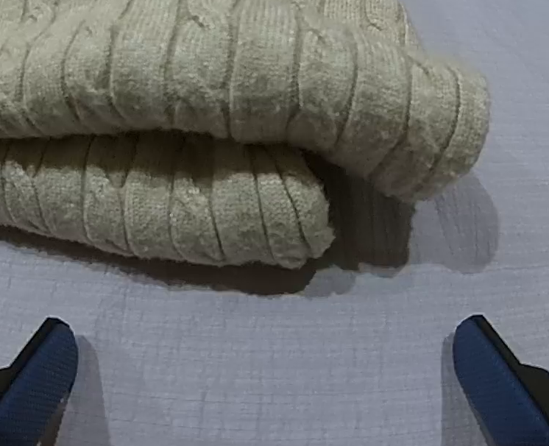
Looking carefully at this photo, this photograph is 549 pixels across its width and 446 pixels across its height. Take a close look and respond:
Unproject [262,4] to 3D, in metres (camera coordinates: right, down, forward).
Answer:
(-0.003, -0.047, 0.089)

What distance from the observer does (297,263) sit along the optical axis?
0.111 metres

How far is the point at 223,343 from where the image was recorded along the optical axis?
0.115 metres

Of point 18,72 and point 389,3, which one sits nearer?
point 18,72

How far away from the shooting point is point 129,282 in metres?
0.122

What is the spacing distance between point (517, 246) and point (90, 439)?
0.453 feet

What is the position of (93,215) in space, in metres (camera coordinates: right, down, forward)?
(-0.045, -0.002, 0.106)

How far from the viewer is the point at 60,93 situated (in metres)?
0.089

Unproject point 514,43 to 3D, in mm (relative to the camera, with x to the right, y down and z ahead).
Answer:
(125, -92, 199)

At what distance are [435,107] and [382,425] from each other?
77mm

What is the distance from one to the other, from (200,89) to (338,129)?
0.029 m

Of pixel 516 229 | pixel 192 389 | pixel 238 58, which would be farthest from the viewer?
pixel 516 229

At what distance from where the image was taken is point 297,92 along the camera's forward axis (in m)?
0.086

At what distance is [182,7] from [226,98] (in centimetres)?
2.5

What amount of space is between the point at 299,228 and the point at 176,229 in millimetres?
28

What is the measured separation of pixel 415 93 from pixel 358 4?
3.6cm

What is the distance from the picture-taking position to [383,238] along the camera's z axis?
5.24 inches

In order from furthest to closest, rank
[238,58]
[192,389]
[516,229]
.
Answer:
1. [516,229]
2. [192,389]
3. [238,58]

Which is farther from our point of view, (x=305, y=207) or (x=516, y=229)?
(x=516, y=229)

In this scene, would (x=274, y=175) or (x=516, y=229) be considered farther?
(x=516, y=229)

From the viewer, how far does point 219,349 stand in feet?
0.373

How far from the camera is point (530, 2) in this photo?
0.232 metres

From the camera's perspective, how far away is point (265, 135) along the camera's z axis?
0.093 m
